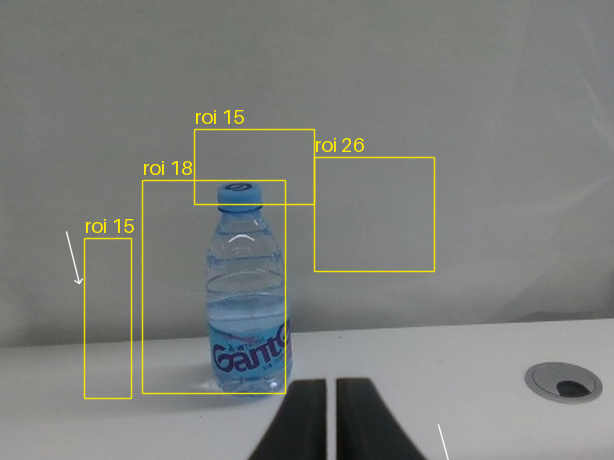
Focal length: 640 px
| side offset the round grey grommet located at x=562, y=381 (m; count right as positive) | 0.194 |
